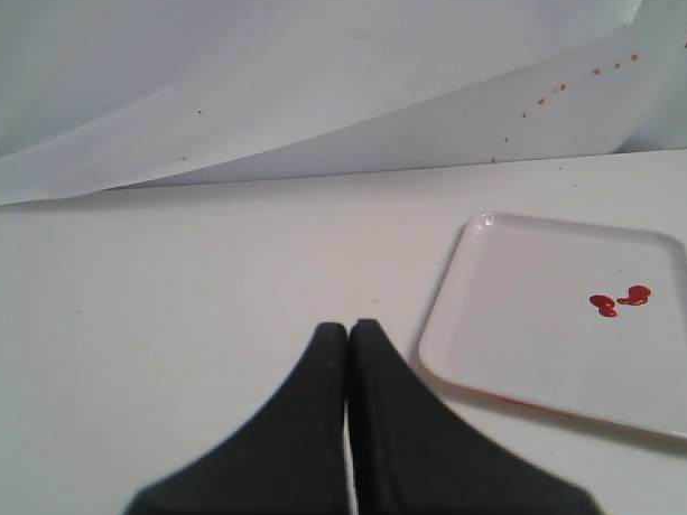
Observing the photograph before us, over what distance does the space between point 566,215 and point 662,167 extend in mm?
178

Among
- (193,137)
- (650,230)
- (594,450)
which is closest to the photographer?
(594,450)

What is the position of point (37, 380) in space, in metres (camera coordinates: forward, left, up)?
(0.408, 0.222, -0.089)

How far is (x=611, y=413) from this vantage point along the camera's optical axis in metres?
0.352

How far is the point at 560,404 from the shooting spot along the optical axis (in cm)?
35.9

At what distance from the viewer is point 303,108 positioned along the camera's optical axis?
0.594 m

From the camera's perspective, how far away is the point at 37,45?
57.6cm

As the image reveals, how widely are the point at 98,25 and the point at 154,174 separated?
162 millimetres

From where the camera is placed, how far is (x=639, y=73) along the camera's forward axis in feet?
2.085

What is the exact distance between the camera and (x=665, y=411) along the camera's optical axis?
35.0 cm

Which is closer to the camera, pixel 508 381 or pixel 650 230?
pixel 508 381

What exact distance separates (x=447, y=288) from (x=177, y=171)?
0.341 meters

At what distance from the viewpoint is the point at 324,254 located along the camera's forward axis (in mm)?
533

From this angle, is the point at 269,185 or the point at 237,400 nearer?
the point at 237,400

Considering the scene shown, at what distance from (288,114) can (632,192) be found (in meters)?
0.385

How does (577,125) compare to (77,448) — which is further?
(577,125)

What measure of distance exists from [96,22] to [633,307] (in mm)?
568

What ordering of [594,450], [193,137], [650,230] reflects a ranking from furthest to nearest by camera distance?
[193,137]
[650,230]
[594,450]

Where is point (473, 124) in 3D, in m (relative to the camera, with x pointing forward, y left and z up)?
(0.652, -0.155, 0.158)

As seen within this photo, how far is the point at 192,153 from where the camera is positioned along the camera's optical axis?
2.025ft

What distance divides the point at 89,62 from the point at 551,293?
20.36 inches

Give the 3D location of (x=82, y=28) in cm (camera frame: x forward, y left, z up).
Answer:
(56.4, 26.9, 23.6)

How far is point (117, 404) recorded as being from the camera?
0.383m
